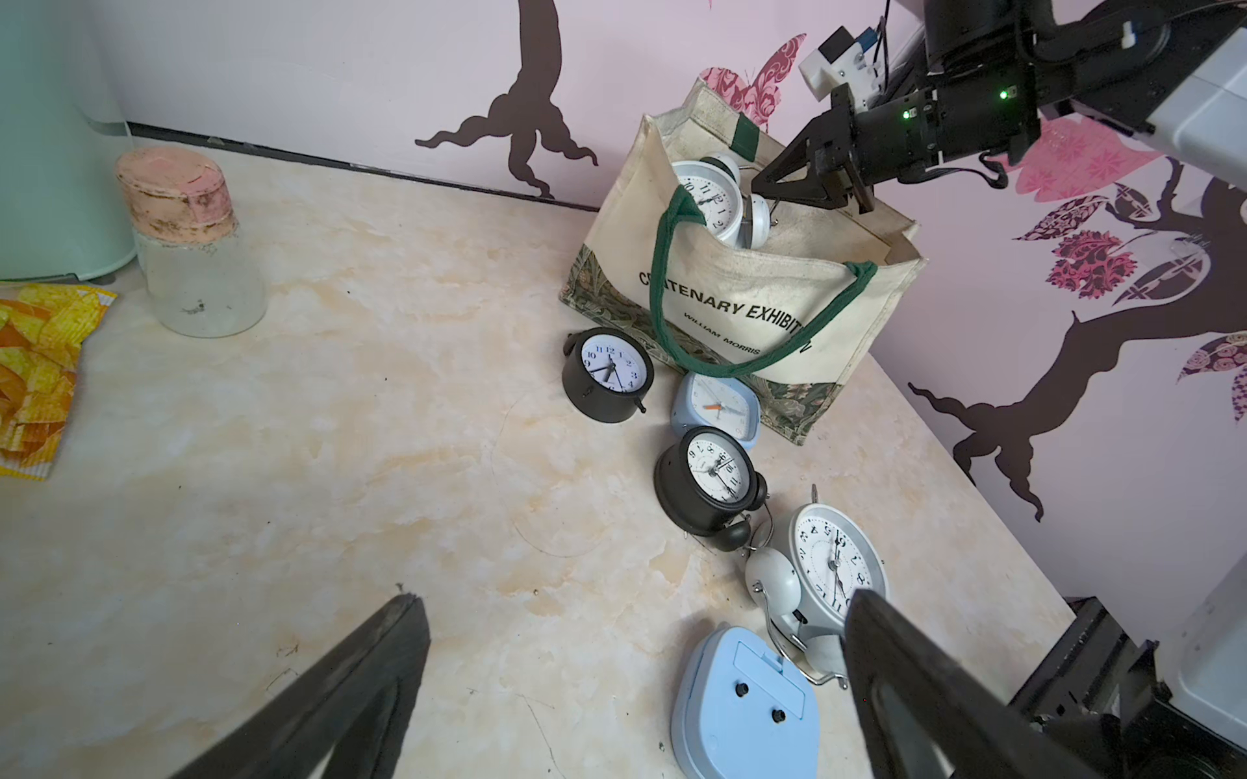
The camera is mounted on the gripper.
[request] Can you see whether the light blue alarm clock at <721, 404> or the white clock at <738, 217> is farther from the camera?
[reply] the light blue alarm clock
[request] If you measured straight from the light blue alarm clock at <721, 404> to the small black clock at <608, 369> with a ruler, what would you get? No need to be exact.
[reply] 5 inches
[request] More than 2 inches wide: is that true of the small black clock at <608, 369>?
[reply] yep
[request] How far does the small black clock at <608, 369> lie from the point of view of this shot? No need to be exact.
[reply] 17 inches
